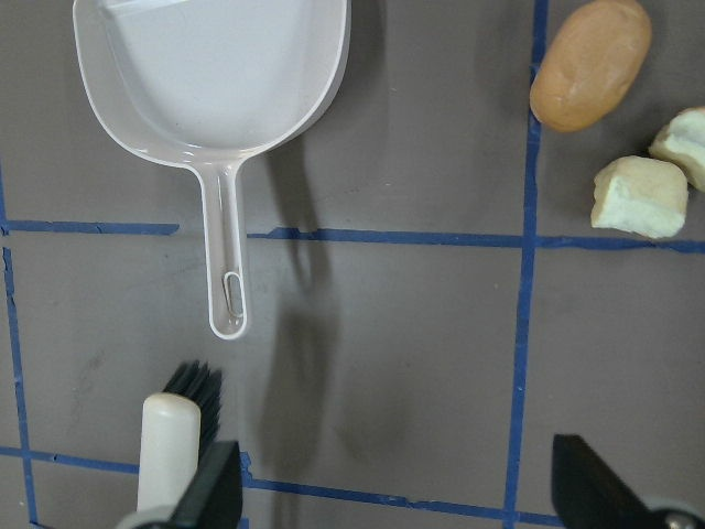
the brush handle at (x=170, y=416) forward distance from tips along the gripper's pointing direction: 0.177m.
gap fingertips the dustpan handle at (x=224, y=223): 0.256m.
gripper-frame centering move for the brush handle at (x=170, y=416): Left 0.136m, then down 0.064m.
